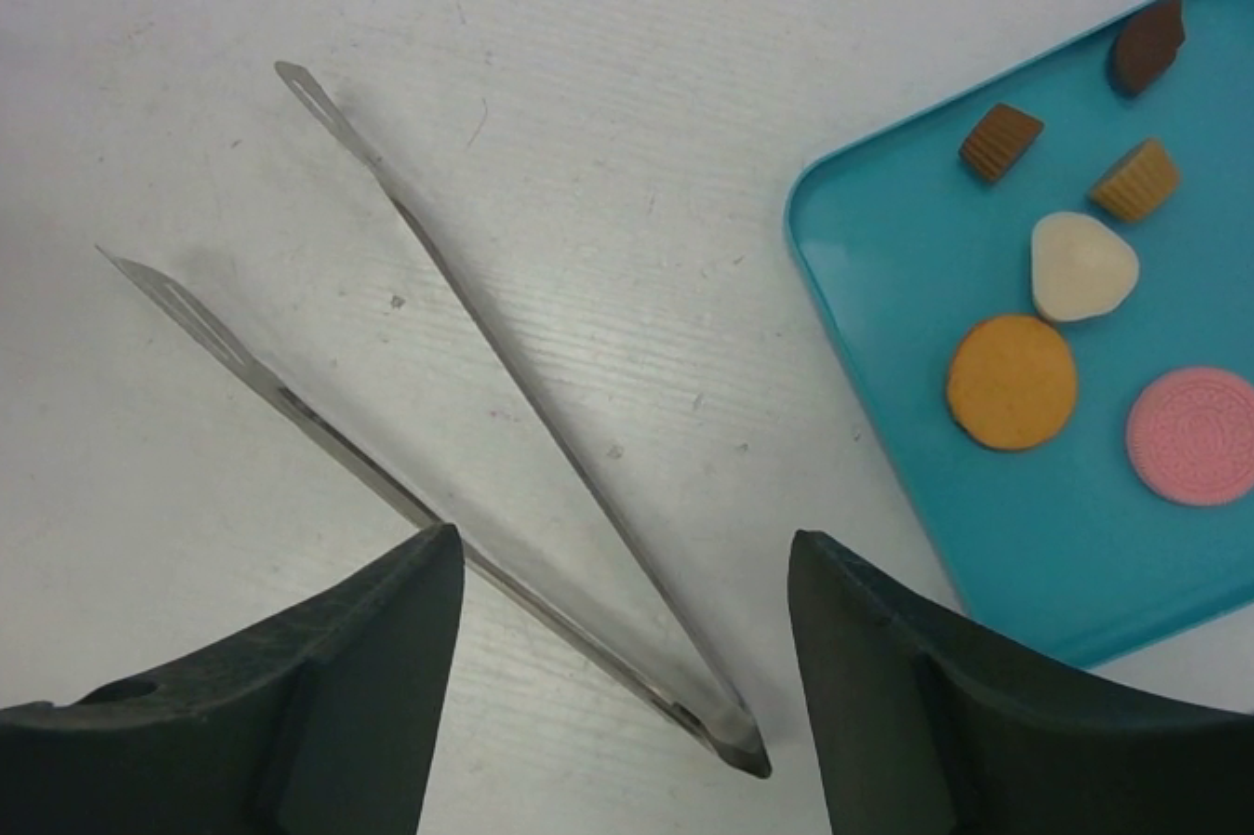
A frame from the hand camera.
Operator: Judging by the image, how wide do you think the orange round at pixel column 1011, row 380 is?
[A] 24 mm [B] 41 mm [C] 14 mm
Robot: B
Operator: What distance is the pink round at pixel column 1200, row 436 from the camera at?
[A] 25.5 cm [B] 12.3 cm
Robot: A
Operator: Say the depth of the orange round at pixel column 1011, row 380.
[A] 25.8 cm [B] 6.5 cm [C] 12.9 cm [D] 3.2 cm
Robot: A
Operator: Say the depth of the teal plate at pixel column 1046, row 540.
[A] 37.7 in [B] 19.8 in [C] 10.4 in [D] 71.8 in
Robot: C
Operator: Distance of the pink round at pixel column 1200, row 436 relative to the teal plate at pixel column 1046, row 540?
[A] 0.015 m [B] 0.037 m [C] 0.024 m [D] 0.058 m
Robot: D
